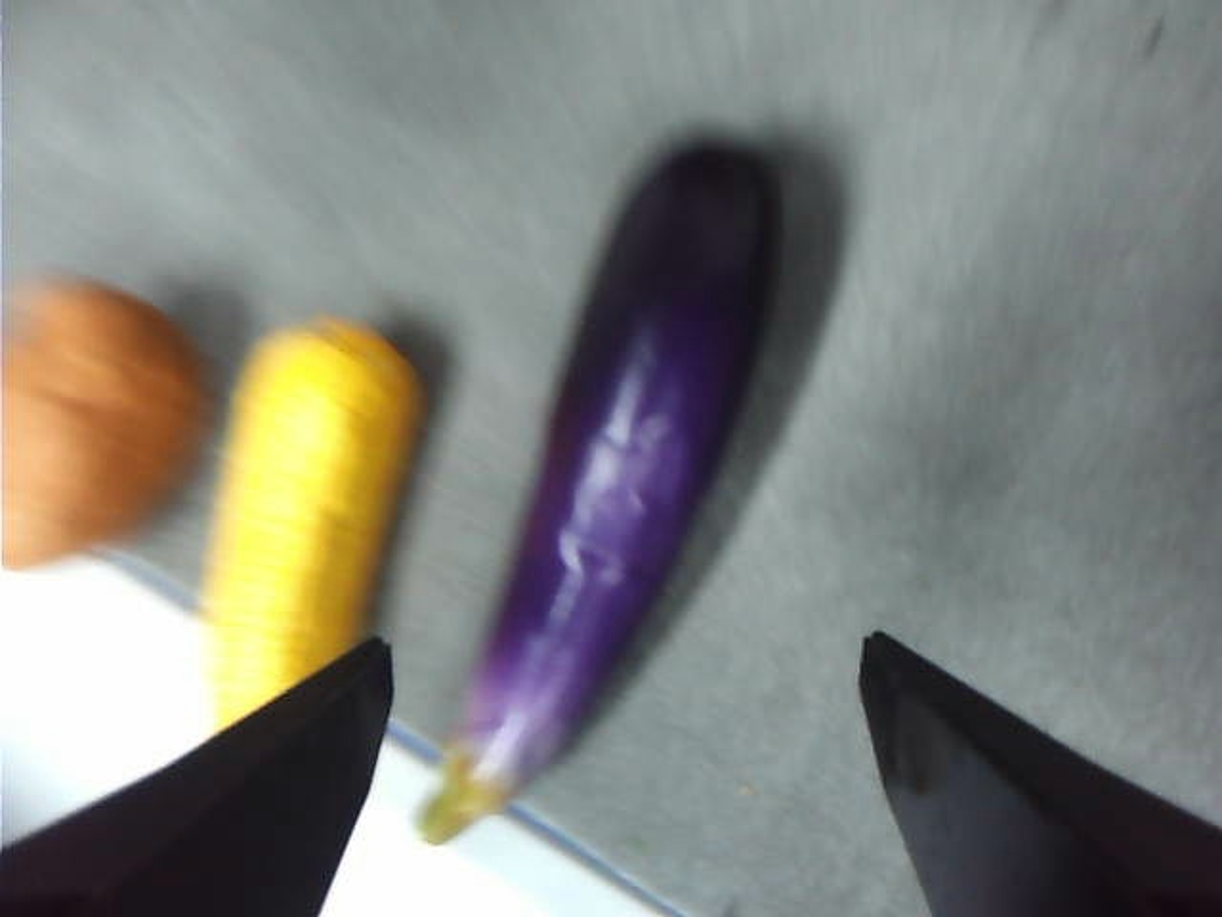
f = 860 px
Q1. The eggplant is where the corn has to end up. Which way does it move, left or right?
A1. right

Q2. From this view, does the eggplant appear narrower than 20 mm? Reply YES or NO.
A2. NO

